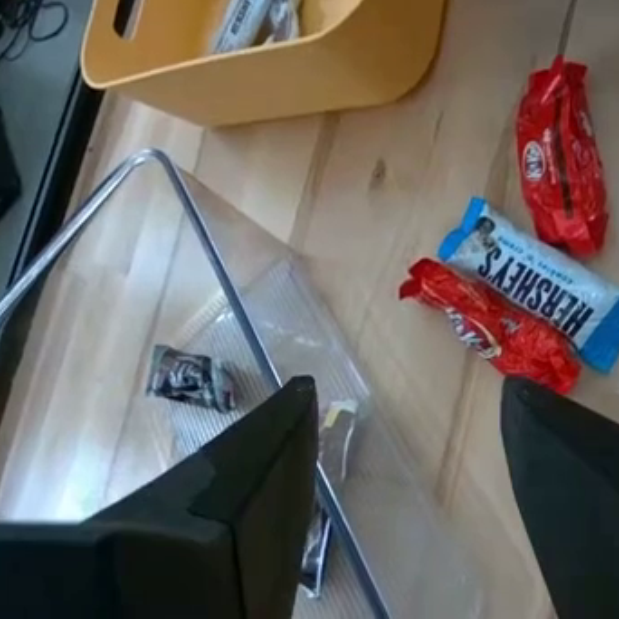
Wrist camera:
Operator: Report the depth value at the red candy at x=523, y=346. Reply in plain English.
Robot: Estimated at 23.3 centimetres.
Operator: If I wanted my jaws lined up with the red candy at x=523, y=346, how far would I slide sideways? Reply in plain English.
Robot: Something like 5.5 centimetres right.
